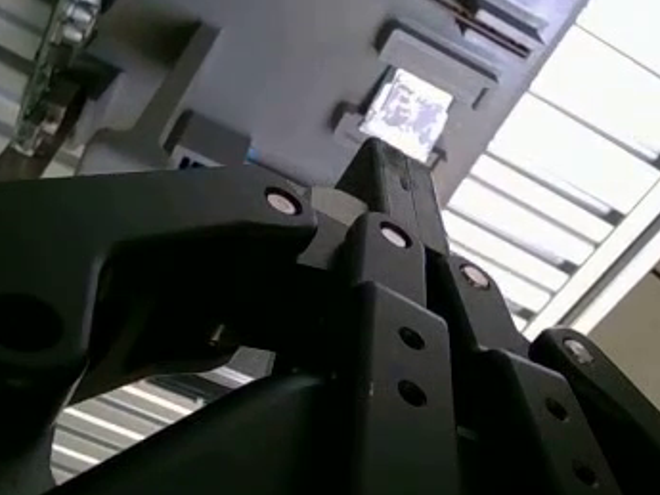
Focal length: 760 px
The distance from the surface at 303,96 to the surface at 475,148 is 9 centimetres.
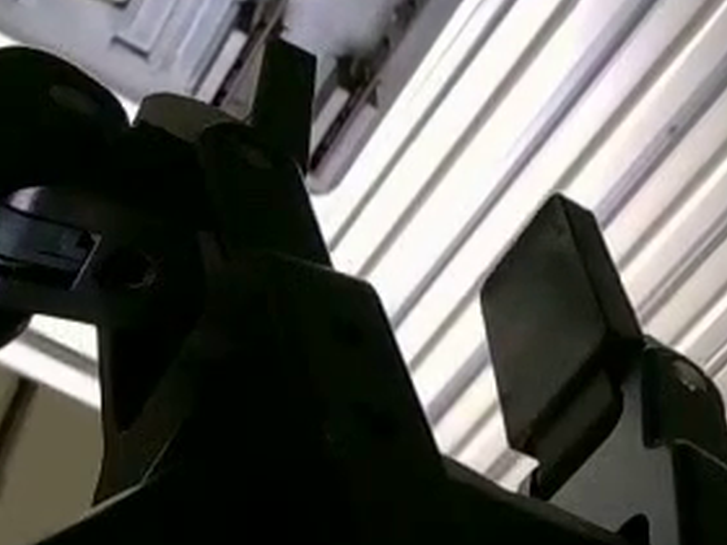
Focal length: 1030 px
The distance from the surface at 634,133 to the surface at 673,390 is 25 centimetres.
